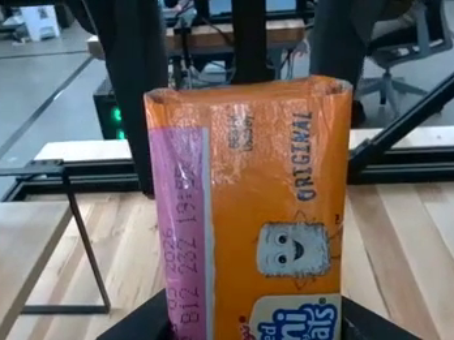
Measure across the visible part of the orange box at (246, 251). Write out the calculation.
Real size ≈ 3.5 cm
Edge pixels: (162, 259), (340, 244)
Apparent size = √((340 - 162)² + (259 - 244)²) = 179 px
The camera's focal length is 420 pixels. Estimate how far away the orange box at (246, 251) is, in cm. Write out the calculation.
Depth = focal length · real size / apparent size = 420 · 3.5 / 179 = 8.2 cm
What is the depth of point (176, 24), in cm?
157.2
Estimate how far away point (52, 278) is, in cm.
52.1
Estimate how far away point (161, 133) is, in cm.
8.2
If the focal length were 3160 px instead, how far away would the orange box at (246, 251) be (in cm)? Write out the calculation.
Depth = focal length · real size / apparent size = 3160 · 3.5 / 179 = 61.8 cm
